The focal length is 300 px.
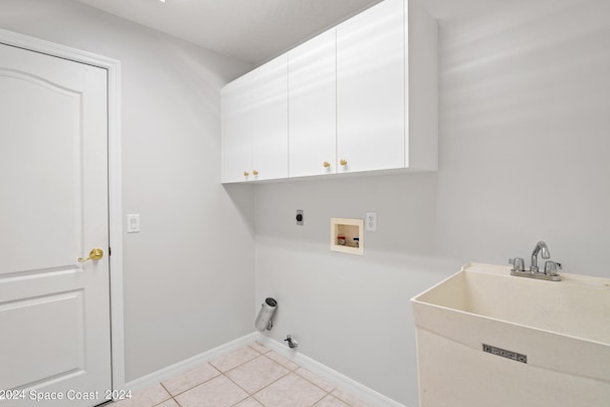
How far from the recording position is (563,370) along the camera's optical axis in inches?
27.7

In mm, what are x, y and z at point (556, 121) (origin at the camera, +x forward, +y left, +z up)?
(1180, -1024, 336)

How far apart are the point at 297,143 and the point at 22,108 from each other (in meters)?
1.50

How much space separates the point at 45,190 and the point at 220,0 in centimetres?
148

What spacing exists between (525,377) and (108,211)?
85.5 inches

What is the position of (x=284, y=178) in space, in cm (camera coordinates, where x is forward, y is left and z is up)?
(188, 13, 16)

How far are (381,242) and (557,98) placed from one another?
104cm

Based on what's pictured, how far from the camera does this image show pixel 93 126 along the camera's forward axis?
71.7 inches

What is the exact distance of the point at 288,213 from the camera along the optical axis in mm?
2344

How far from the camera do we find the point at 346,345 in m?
1.97

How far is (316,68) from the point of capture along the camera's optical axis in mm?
1663

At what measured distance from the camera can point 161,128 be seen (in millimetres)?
2099

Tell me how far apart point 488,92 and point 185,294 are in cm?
230

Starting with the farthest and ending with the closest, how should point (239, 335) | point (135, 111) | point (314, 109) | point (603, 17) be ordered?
point (239, 335) → point (135, 111) → point (314, 109) → point (603, 17)

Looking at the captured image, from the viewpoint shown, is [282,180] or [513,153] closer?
[513,153]

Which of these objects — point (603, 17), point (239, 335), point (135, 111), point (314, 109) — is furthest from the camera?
point (239, 335)

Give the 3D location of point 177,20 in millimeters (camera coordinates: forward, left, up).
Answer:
(1949, 843, 1211)

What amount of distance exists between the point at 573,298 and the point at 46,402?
103 inches

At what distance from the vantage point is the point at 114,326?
1.91 meters

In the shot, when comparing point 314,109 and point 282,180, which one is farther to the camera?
point 282,180

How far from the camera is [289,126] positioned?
1820 millimetres

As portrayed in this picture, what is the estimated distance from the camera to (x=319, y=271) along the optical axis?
2.12 m
